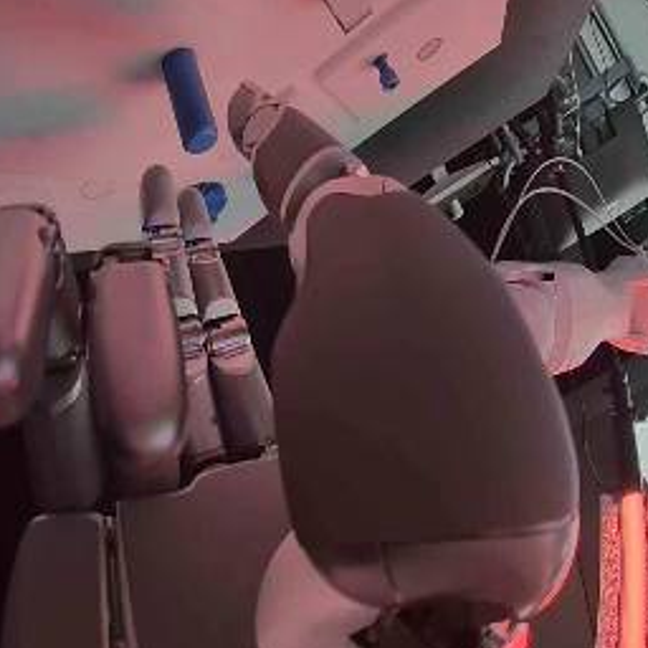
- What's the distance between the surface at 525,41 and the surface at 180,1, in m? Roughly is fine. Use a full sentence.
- The distance separating the surface at 525,41 and the surface at 180,1 is roughly 0.40 m.
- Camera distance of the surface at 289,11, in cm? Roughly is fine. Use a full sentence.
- The surface at 289,11 appears at a camera distance of 15 cm.
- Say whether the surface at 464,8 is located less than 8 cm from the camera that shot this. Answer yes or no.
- no
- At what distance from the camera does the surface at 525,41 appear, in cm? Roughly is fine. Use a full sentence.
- The surface at 525,41 appears at a camera distance of 31 cm.
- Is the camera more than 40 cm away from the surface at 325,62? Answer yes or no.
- no
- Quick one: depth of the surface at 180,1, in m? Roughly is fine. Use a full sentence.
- Measured from the camera, the surface at 180,1 is 0.11 m away.
